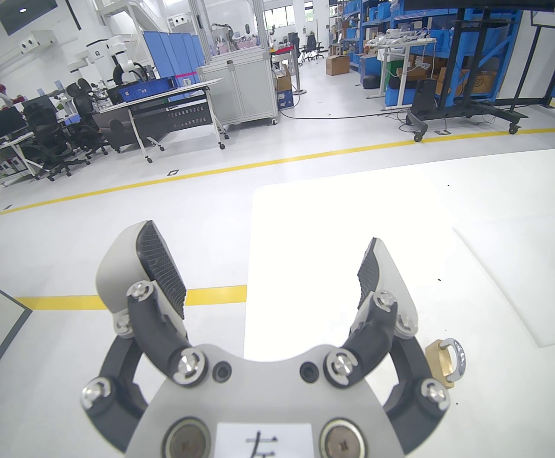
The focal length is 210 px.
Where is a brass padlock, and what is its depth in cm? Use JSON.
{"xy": [438, 357], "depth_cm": 19.9}
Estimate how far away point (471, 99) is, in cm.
204.5
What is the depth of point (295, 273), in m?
0.331
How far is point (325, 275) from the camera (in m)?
0.319
